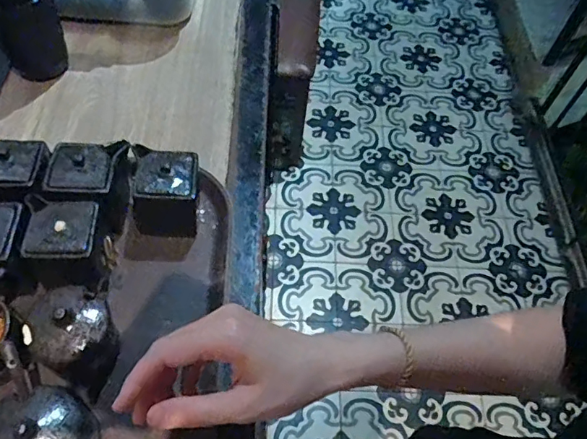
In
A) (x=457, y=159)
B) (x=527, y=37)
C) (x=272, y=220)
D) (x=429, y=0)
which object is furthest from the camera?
(x=429, y=0)

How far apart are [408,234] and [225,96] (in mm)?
1242

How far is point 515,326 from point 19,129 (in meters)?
0.54

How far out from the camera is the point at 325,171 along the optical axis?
1841 mm

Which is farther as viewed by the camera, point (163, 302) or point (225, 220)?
point (225, 220)

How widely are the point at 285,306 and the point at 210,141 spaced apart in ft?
3.44

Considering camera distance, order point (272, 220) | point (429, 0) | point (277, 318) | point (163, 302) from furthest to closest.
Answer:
point (429, 0) → point (272, 220) → point (277, 318) → point (163, 302)

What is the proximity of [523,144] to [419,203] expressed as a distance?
564 mm

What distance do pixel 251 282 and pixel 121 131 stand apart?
0.797 feet

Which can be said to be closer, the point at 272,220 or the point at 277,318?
the point at 277,318

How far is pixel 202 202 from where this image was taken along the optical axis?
518 mm

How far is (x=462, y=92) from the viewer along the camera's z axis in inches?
83.44

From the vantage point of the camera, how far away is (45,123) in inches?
22.26

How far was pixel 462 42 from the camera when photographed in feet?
7.38

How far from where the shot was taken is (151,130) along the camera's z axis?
571 mm

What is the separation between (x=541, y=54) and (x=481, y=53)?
244 mm

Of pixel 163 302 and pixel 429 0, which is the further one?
pixel 429 0

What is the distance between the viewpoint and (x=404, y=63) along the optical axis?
216.5cm

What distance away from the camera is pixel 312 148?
1884mm

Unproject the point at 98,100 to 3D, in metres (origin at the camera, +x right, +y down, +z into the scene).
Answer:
(-0.233, -0.143, 0.590)

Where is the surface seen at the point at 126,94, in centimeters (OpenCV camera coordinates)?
(-20.2, -15.0, 59.6)

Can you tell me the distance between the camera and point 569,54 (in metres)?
2.07

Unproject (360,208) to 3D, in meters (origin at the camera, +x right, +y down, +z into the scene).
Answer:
(0.240, -0.040, 1.772)
